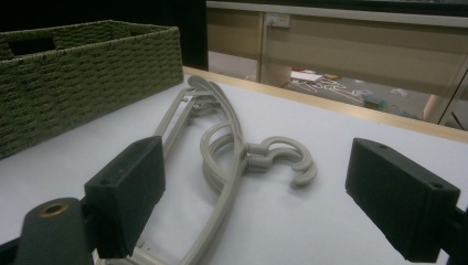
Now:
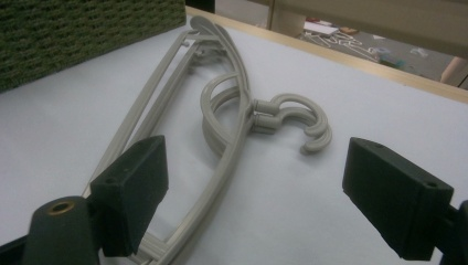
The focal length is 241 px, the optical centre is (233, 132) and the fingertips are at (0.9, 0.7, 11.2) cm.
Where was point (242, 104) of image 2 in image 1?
[236, 147]
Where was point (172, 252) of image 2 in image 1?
out of view
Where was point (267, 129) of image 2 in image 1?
[260, 168]
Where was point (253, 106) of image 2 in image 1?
[246, 149]
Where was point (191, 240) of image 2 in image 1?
out of view
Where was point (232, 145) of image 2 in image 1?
[230, 183]
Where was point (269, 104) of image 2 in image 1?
[260, 146]
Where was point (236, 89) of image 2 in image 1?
[231, 136]
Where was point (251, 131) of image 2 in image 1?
[245, 171]
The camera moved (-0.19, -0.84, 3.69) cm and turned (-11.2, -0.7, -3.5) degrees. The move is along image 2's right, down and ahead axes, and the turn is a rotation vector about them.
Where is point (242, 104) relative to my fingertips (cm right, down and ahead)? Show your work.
Same point in image 1: (236, 147)
Lens distortion: small
Corrected for the turn = (236, 147) rotated by (11.2, 0.7, 3.5) degrees = (240, 100)
Disparity in y = 100 − 104 = -4 px, too small to triangulate
Estimated depth ≈ 26.4 cm
Right of the camera = (x − centre x) × depth / focal length = (242 − 233) × 26.4 / 241 = 1.0 cm
Down from the camera = (y − centre y) × depth / focal length = (104 − 132) × 26.4 / 241 = -3.1 cm
Offset = (right, down, depth) − fingertips = (1.0, -3.1, 26.4) − (0.9, 0.7, 11.2) = (0.1, -3.8, 15.2) cm
If I closed now, would that point be between the fingertips? no
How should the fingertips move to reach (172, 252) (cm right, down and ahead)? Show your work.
Same point in image 1: out of view, so can't triangulate
Estimated depth ≈ 15.9 cm
Right of the camera = (x − centre x) × depth / focal length = (172 − 233) × 15.9 / 241 = -4.0 cm
Down from the camera = (y − centre y) × depth / focal length = (252 − 132) × 15.9 / 241 = 7.9 cm
Offset = (right, down, depth) − fingertips = (-4.0, 7.9, 15.9) − (0.9, 0.7, 11.2) = (-4.9, 7.2, 4.7) cm
If I closed now, would that point be between the fingertips? no
